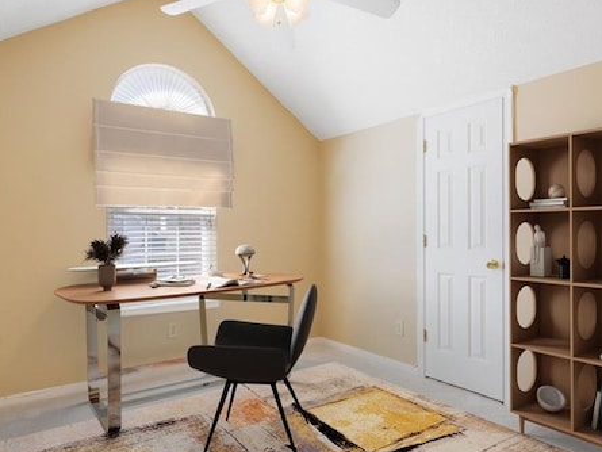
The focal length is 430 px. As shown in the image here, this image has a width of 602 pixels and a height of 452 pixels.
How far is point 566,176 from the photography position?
269cm

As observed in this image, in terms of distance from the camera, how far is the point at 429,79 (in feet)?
10.7

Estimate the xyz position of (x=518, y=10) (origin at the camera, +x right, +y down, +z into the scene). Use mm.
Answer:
(1267, -1256, 2527)

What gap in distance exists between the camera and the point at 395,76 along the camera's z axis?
3.39 meters

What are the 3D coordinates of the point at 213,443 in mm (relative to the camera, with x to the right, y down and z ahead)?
(-510, 1257, 2431)

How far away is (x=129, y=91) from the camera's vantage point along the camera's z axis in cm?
364

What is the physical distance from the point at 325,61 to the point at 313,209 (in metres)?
1.60

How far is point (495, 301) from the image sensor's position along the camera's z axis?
3.09 meters

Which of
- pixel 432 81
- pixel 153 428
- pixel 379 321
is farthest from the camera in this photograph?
pixel 379 321

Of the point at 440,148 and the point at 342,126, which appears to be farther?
the point at 342,126

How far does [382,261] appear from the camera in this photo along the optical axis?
3.98 meters

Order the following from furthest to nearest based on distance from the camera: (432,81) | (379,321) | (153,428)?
(379,321) > (432,81) > (153,428)

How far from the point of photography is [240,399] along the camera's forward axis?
3032mm

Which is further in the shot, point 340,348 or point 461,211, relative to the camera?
point 340,348

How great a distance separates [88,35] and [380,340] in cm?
361

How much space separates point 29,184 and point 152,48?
1.55 metres

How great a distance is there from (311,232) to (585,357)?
9.19 feet

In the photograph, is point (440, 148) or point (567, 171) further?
point (440, 148)

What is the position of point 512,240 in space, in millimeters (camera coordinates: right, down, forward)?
(1291, 88, 2632)

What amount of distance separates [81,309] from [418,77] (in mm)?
3191

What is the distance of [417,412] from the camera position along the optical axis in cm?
285

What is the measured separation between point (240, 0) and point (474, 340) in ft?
10.6

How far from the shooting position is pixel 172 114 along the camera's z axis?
3.72 metres
